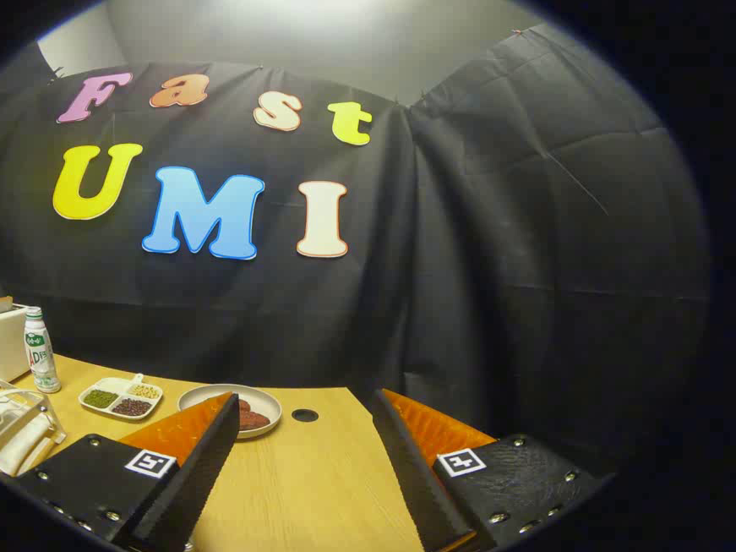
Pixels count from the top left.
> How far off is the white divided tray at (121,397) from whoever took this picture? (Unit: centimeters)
30.6
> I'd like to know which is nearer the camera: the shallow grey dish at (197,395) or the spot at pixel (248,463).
spot at pixel (248,463)
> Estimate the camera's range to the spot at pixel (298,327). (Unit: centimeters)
83.3
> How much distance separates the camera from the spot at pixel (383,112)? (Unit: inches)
44.5
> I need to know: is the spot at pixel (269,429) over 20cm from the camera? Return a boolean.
true
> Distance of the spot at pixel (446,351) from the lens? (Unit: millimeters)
821
